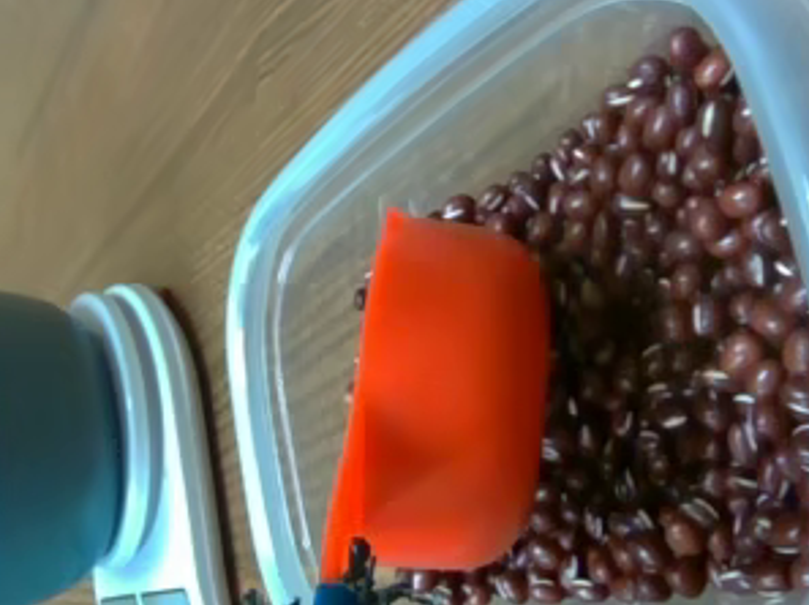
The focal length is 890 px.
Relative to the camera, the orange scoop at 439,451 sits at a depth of 13 cm.
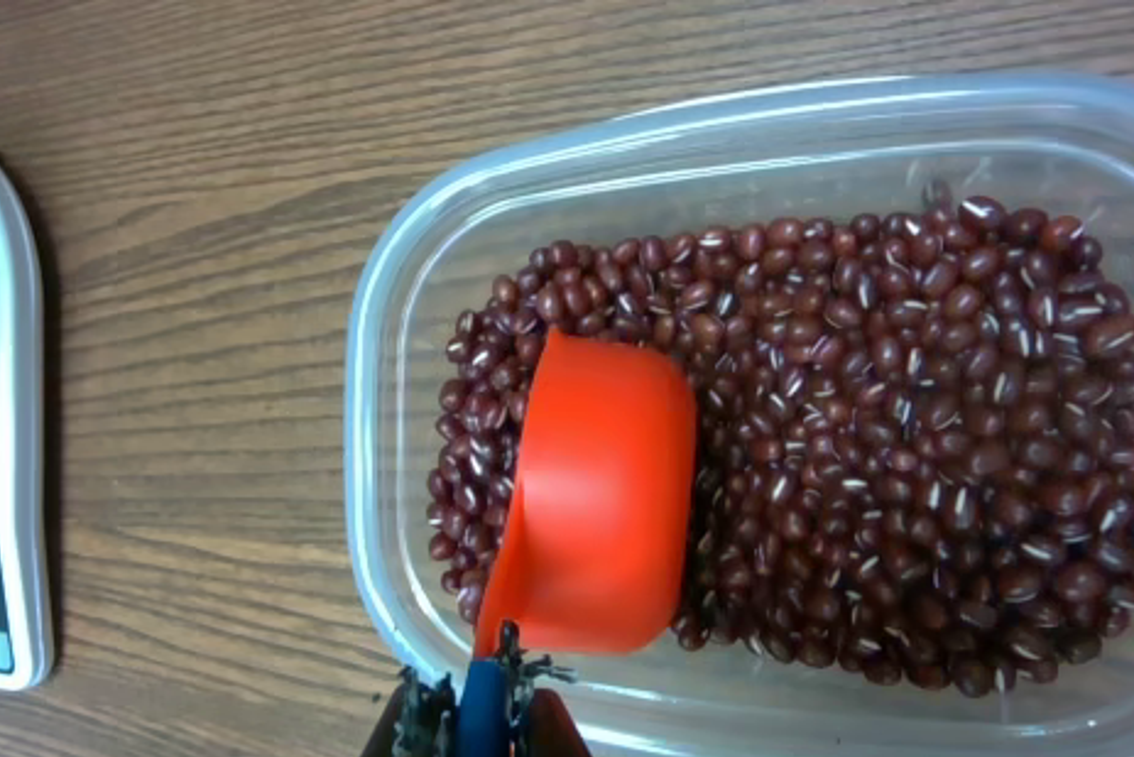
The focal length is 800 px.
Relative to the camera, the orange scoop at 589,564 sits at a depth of 14 cm.
